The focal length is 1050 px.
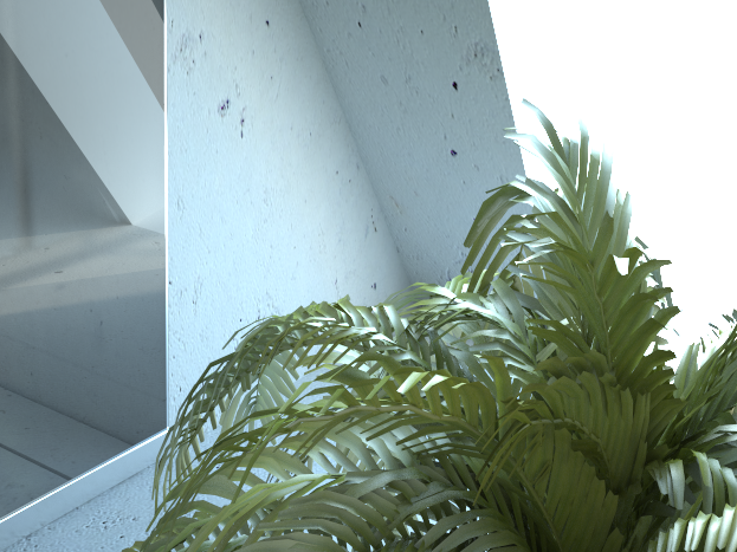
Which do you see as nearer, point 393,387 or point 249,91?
point 393,387

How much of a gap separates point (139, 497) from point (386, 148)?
0.94m

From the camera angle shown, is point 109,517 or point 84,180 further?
point 109,517

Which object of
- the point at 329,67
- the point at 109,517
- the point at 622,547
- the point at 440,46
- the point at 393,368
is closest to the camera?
the point at 393,368

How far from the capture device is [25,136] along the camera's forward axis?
157 cm

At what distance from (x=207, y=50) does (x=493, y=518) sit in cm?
121

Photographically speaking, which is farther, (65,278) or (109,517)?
(109,517)

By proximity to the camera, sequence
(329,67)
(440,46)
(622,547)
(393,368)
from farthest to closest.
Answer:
(329,67)
(440,46)
(622,547)
(393,368)

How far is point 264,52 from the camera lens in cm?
203

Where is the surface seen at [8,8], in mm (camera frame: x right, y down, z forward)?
(-516, -383, 1497)

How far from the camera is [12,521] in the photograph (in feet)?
5.68

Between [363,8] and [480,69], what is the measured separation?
249 mm

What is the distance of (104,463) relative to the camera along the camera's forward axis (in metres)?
1.90

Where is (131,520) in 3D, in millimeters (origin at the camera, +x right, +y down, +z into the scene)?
(-425, 440, 1844)

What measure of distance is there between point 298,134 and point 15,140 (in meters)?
0.74

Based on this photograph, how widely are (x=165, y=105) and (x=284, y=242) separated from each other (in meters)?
0.51

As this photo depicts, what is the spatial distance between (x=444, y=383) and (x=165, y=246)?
3.94ft

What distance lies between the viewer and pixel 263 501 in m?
0.92

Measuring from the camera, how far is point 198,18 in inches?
72.6

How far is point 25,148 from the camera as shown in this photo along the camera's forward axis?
1.58 meters

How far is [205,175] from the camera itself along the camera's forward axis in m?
1.96

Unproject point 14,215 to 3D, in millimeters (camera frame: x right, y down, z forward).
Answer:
(-545, -94, 1593)

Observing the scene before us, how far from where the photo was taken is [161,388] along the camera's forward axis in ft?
6.57
